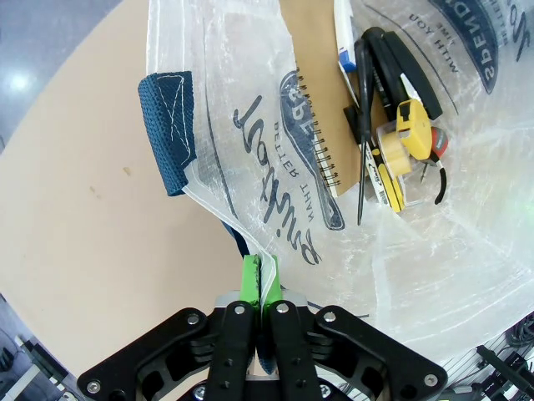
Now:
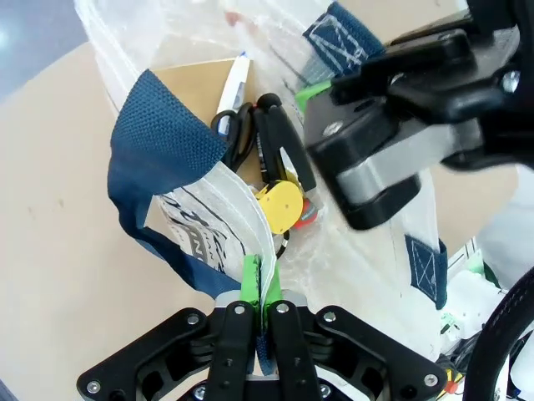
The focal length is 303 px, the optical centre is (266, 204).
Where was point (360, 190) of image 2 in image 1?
moved
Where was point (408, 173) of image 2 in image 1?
moved
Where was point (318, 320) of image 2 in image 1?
on the gripper
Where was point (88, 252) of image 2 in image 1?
[167, 218]
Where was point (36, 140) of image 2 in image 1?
[85, 114]
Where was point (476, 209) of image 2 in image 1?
out of view
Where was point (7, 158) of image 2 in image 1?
[57, 143]
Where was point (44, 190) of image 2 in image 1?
[105, 162]
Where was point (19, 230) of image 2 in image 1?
[84, 216]
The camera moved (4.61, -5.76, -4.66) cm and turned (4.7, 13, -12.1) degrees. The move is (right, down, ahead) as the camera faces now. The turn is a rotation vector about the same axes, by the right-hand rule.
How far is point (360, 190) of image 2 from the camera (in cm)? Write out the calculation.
In image 1: it moved, so can't triangulate
Estimated depth ≈ 7.0 cm
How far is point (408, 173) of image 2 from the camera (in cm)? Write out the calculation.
In image 1: it moved, so can't triangulate
Estimated depth ≈ 6.8 cm
